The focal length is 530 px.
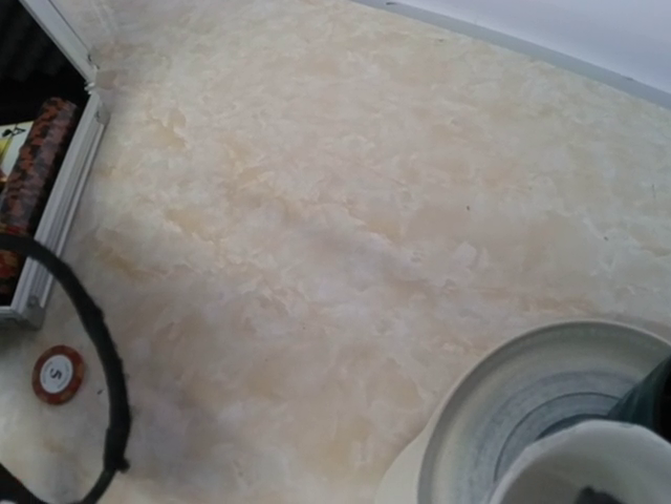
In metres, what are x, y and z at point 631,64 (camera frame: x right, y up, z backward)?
(0.255, 0.159, -0.403)

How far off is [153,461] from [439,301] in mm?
197

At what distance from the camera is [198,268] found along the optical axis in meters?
0.36

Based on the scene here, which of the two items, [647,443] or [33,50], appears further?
[33,50]

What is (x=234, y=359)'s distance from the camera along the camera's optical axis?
32.2 cm

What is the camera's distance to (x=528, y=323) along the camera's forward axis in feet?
1.02

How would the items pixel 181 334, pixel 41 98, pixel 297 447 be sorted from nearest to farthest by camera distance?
pixel 297 447
pixel 181 334
pixel 41 98

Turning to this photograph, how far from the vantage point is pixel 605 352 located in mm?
280

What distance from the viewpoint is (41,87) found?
422mm

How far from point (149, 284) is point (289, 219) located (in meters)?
0.11

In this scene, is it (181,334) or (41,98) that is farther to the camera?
(41,98)

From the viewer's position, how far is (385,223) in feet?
1.17

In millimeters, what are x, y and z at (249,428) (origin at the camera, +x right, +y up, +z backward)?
(-47, -102, -300)

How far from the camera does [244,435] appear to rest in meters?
0.30

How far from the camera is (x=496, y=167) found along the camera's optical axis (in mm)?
369

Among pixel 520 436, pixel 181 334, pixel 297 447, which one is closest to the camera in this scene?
pixel 520 436

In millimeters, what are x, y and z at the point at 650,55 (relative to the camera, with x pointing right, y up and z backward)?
(263, 162, -385)

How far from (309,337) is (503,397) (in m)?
0.12

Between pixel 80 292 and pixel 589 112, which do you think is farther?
pixel 589 112

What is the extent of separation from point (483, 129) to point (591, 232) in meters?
0.11

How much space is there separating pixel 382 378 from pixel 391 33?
0.31 meters

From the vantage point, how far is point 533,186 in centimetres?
35.8

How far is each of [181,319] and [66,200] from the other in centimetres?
14.1
